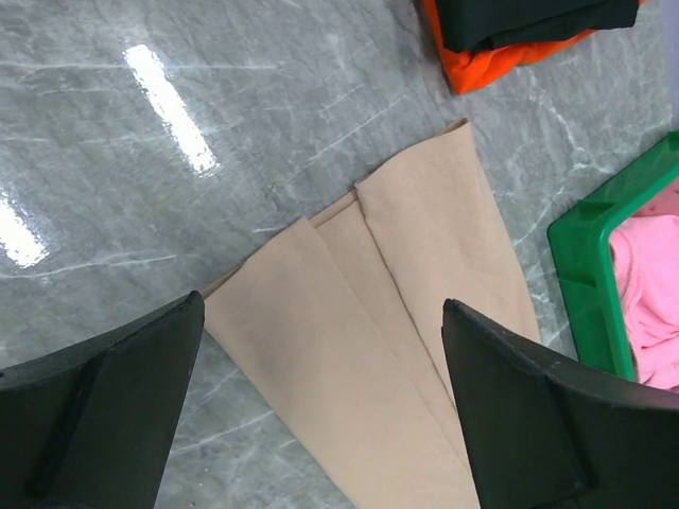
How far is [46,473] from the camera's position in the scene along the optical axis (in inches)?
2.81

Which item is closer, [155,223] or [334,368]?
[155,223]

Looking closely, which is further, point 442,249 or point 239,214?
point 442,249

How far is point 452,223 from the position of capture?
12.88 inches

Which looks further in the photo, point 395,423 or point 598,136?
point 598,136

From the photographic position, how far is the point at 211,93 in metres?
0.241

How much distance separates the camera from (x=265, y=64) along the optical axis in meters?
0.251

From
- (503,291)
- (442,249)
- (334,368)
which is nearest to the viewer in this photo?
(334,368)

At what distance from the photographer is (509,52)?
0.306 m

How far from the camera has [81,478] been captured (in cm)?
8.0

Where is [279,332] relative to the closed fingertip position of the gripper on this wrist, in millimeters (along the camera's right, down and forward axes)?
(-35, 34, 138)

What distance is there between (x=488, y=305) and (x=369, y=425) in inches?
5.80

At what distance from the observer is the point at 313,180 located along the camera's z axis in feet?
0.914

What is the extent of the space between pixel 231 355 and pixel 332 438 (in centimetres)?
11.2

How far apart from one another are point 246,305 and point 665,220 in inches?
15.37

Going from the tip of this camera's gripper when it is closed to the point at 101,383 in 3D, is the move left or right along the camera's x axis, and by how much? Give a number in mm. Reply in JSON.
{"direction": "left", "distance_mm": 44}

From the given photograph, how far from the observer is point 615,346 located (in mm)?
374

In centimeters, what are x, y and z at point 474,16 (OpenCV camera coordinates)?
(7.9, -14.0, 23.9)

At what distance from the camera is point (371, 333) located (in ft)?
1.056

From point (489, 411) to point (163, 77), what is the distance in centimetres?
23.1

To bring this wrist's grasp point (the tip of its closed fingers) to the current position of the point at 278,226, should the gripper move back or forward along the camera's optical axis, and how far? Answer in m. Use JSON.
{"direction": "forward", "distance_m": 0.124}

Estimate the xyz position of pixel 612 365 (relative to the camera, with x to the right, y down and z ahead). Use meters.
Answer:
(0.267, 0.105, 0.399)

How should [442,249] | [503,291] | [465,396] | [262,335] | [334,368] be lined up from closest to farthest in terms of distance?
[465,396]
[262,335]
[334,368]
[442,249]
[503,291]

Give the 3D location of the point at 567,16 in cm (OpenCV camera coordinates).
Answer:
(15.5, -16.2, 27.7)

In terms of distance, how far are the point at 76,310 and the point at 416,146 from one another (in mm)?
241

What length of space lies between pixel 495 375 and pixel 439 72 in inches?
10.54

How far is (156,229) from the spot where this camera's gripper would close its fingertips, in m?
0.140
